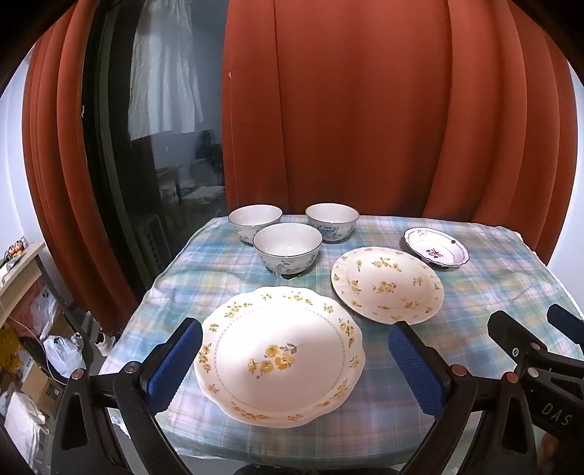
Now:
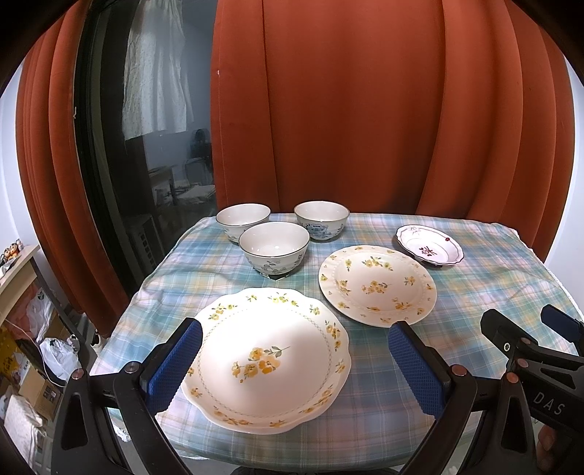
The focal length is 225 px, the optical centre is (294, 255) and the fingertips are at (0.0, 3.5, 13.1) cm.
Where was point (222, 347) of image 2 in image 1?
[237, 344]
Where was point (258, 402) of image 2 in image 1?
[275, 397]
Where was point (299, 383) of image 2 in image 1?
[314, 379]
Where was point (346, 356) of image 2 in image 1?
[360, 352]
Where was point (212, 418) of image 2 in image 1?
[231, 414]
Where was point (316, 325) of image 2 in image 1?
[330, 323]
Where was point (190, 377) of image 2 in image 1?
[207, 373]
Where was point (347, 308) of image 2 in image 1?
[359, 306]
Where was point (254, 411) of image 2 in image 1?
[271, 406]
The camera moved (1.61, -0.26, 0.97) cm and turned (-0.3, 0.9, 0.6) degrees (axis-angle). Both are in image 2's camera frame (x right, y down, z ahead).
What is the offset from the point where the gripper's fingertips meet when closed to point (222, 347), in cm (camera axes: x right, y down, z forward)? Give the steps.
Same point in image 1: (237, 344)
Lens distortion: too large to triangulate
Depth by eye ≈ 27.0 cm
Right of the camera ≈ -9.6 cm
Down from the camera ≈ 12.2 cm
From the fingertips = (right, down, depth) - fingertips = (-9.6, 12.2, 27.0) - (0.0, 3.5, 13.1) = (-9.6, 8.7, 13.9) cm
Would closing now pinch that exact spot? no
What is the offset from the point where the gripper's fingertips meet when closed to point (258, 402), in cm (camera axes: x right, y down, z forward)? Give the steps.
Same point in image 1: (275, 397)
Lens distortion: too large to triangulate
Depth by eye ≈ 21.0 cm
Right of the camera ≈ -4.0 cm
Down from the camera ≈ 16.4 cm
From the fingertips = (right, down, depth) - fingertips = (-4.0, 16.4, 21.0) - (0.0, 3.5, 13.1) = (-4.0, 12.9, 7.9) cm
Would closing now pinch that exact spot? no
